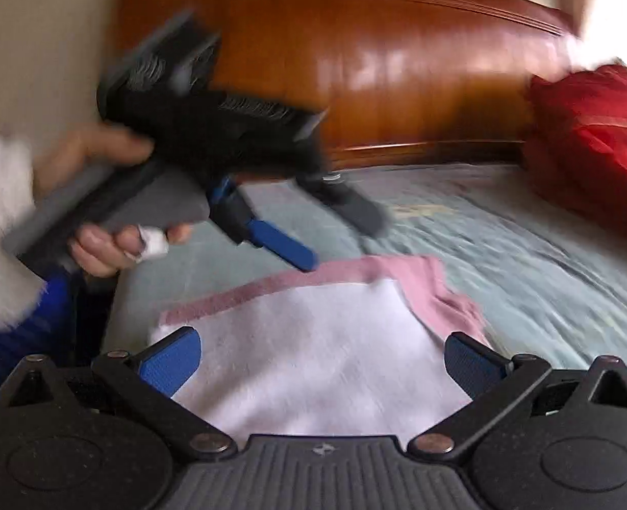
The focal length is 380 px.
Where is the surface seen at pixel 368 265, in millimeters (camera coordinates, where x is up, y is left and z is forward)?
(-10, -53, 364)

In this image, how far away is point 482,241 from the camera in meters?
0.525

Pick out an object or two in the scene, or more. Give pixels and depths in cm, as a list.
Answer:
- wooden headboard (360, 63): 82.9 cm

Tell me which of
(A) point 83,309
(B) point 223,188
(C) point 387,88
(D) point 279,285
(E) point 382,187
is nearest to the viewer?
(B) point 223,188

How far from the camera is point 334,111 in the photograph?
85.4 cm

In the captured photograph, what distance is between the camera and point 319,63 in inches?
31.64

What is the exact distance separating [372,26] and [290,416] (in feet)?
2.946

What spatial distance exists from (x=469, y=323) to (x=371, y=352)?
102 mm

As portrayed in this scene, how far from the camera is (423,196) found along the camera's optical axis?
0.719 meters

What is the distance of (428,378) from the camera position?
0.240m

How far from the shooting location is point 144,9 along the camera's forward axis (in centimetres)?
65.8

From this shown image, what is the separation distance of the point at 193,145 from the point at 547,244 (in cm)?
53.0

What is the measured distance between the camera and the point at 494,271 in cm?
44.5

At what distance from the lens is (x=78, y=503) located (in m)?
0.040

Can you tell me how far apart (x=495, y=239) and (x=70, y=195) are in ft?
1.782

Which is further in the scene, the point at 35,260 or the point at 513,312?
the point at 513,312

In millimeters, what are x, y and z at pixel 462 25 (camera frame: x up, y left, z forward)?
(644, -415, 866)

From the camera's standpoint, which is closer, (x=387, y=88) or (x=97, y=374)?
(x=97, y=374)
